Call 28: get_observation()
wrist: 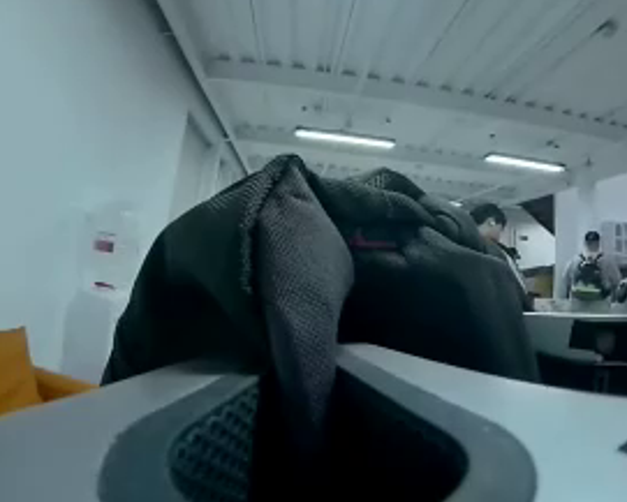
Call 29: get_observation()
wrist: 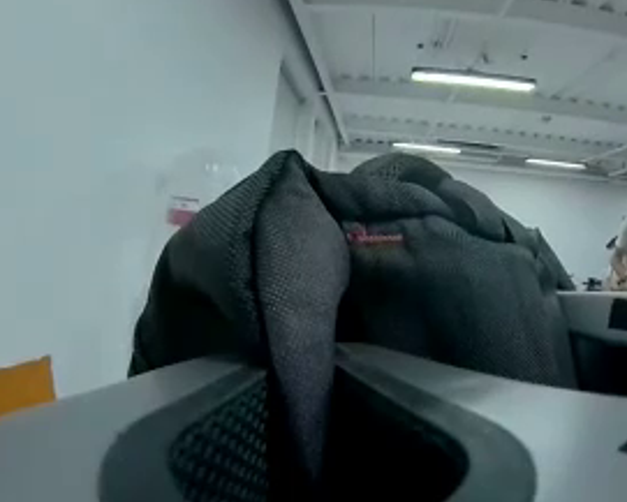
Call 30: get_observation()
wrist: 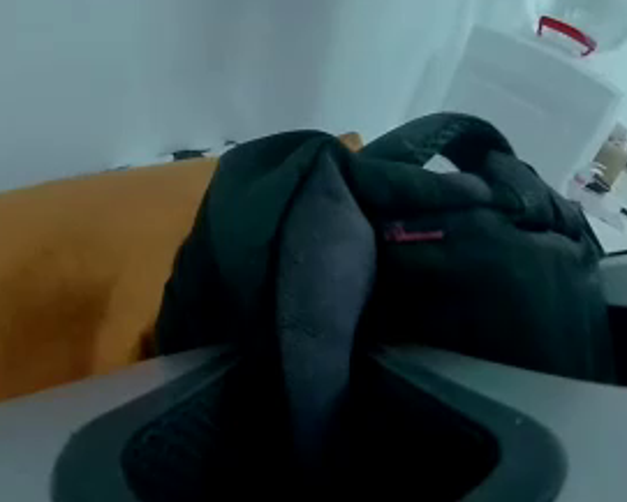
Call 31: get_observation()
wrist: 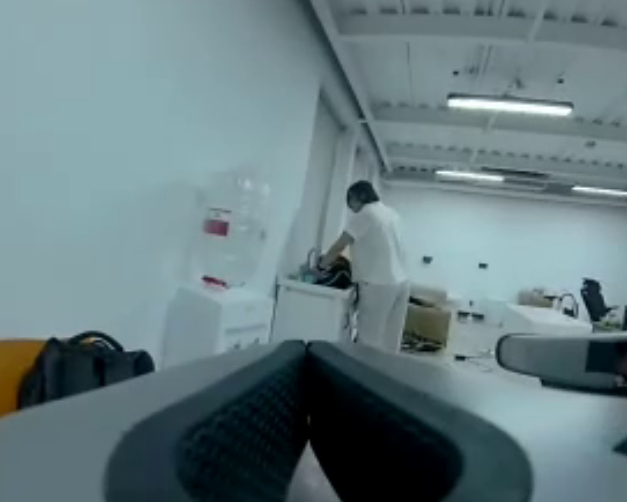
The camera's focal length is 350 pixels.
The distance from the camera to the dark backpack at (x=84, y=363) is 691 mm.
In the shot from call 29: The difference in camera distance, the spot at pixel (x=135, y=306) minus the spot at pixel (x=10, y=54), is 645 mm.
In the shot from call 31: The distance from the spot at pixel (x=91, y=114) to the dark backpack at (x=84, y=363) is 617 mm.
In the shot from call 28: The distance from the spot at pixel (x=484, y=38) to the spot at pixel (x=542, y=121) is 1097 mm.
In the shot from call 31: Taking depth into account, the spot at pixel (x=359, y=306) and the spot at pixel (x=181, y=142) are 1668 mm apart.
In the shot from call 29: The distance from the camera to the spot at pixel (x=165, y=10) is 923 mm.
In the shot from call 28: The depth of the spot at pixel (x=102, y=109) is 1198 mm.
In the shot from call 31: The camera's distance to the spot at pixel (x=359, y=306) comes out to 2410 mm.
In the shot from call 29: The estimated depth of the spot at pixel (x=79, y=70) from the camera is 688 mm.
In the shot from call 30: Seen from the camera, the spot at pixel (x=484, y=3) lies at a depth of 500 mm.
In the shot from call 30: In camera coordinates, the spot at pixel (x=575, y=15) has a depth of 395 mm.
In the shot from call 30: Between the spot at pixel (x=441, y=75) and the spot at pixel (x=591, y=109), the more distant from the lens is the spot at pixel (x=441, y=75).
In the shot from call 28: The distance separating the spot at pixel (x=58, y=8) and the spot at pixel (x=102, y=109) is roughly 469 mm.
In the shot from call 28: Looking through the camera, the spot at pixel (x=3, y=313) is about 860 mm away.
